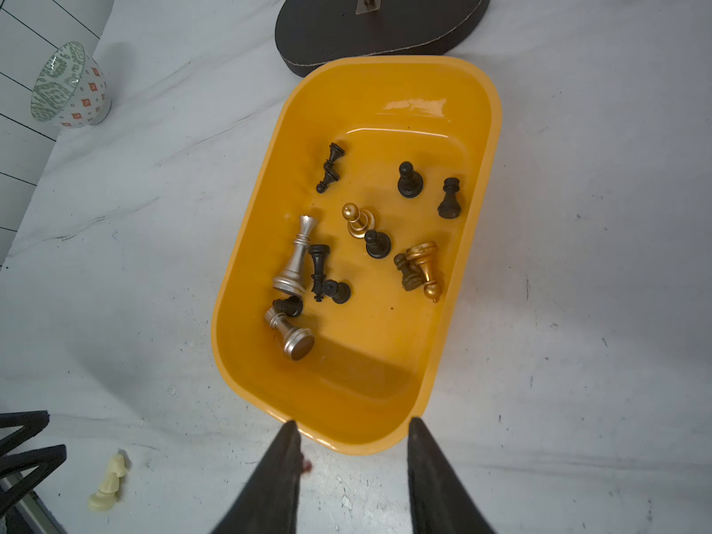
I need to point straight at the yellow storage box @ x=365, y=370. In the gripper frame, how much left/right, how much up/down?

Right by 10 mm and down by 88 mm.

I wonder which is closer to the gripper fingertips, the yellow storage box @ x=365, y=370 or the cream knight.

The yellow storage box.

